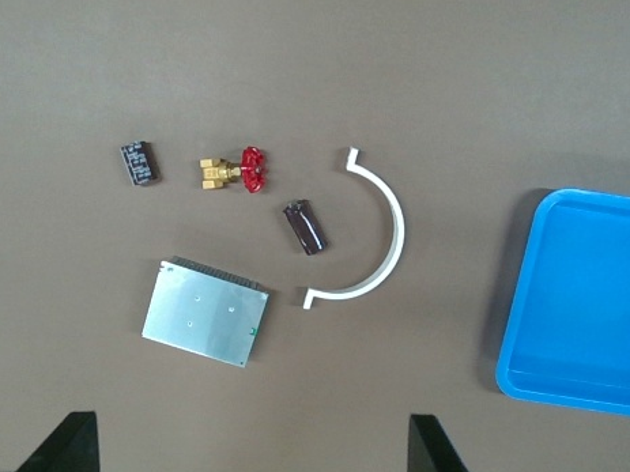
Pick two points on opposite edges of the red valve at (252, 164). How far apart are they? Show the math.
True size: about 5.0 cm
Edges: (252, 147), (252, 192)
Apparent size = 192 - 147 = 45 px
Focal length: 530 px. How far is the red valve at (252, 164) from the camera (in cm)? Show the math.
Distance = focal length * true size / apparent size = 530 * 5.0 / 45 = 58.9 cm
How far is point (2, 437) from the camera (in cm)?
69.8
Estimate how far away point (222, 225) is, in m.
0.641
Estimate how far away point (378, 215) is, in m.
0.636
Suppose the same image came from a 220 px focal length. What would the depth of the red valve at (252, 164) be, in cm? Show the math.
Distance = focal length * true size / apparent size = 220 * 5.0 / 45 = 24.4 cm
